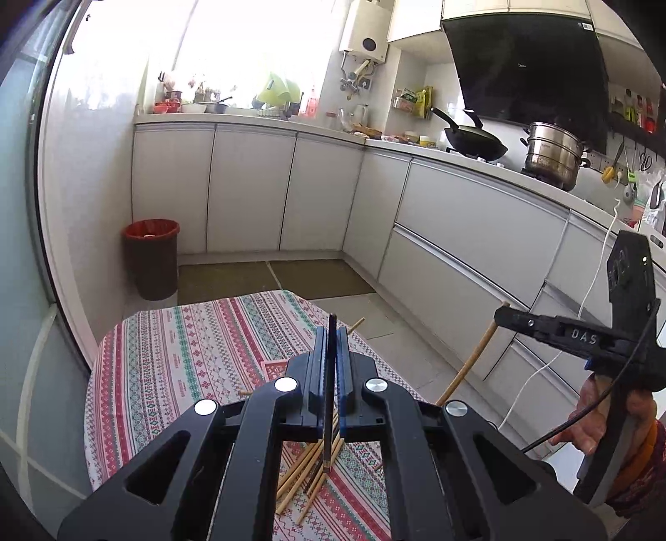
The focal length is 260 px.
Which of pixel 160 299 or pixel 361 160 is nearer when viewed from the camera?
pixel 160 299

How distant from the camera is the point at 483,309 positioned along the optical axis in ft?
2.574

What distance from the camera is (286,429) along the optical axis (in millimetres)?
63

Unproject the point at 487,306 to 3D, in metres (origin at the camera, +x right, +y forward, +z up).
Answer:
(0.536, 0.773, -0.119)

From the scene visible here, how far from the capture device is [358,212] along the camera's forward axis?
4.716ft

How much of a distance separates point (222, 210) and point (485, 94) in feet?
5.168

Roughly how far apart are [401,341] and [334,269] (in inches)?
25.13

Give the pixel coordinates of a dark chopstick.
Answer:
[329,433]

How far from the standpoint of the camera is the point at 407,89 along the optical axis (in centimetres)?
139.4

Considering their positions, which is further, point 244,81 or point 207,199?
point 244,81

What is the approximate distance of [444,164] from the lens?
88.5 cm

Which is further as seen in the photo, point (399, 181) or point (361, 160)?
point (361, 160)

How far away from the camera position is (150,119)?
0.761 metres

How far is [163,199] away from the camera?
38.86 inches

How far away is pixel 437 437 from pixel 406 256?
1113 millimetres

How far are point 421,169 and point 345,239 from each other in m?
0.698

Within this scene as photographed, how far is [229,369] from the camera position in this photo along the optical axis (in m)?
0.457

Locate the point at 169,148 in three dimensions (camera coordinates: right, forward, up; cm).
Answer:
(-74.0, 88.8, 55.8)
